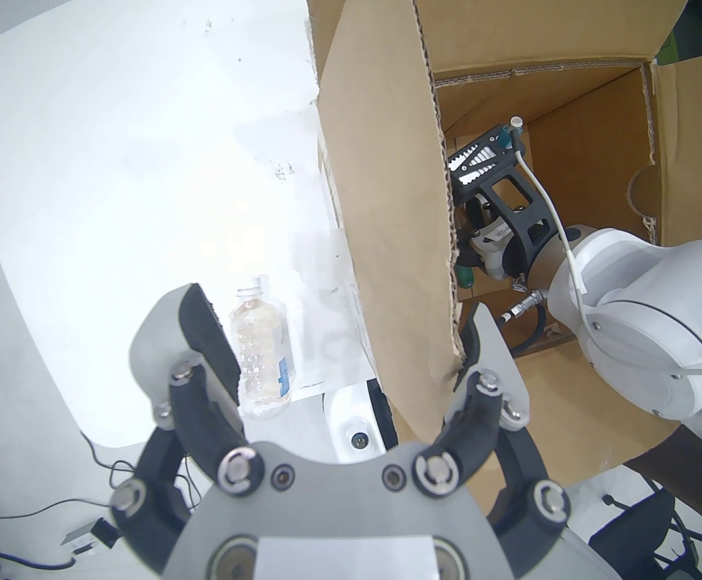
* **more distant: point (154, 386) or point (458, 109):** point (458, 109)
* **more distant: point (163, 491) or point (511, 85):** point (511, 85)
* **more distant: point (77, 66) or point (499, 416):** point (77, 66)
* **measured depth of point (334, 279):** 0.366 m
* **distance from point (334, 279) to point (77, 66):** 0.429 m
